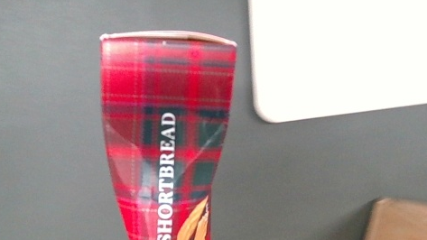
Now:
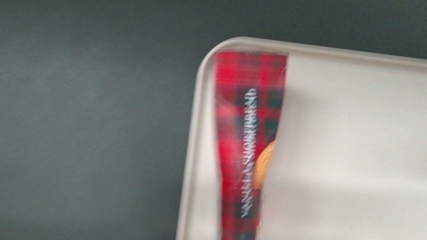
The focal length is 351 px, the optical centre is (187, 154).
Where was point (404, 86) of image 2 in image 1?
out of view
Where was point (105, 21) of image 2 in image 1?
out of view
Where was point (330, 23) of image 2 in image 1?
out of view
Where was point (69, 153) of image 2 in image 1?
[181, 18]
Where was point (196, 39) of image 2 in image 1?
out of view
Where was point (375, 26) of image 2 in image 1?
out of view
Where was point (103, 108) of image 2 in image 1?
out of view
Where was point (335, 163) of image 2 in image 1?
out of view
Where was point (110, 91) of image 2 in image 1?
out of view
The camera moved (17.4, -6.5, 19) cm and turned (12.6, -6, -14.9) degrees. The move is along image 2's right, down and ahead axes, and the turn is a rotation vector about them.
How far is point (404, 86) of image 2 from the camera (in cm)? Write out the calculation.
Same point in image 1: out of view, so can't triangulate
Depth by eye ≈ 29.3 cm
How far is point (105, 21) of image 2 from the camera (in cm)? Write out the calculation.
Same point in image 1: out of view, so can't triangulate
Depth by eye ≈ 29.5 cm
